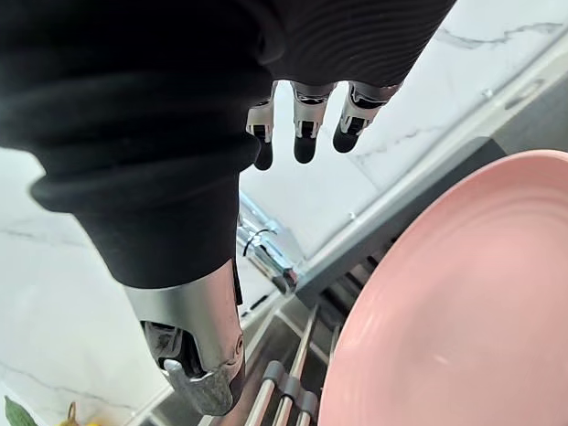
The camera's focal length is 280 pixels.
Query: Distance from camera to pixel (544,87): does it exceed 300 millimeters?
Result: no
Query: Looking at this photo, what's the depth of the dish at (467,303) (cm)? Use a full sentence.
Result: From the lens, the dish at (467,303) is about 16.9 centimeters away.
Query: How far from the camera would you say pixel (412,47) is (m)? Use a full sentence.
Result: In this image, the depth of pixel (412,47) is roughly 0.072 meters.
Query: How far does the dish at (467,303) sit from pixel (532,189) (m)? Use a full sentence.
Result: The straight-line distance between pixel (532,189) and the dish at (467,303) is 0.074 meters.
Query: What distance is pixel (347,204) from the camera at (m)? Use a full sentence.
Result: Measured from the camera, pixel (347,204) is 0.429 meters away.
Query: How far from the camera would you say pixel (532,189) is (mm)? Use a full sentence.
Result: The distance between the lens and pixel (532,189) is 141 millimeters.
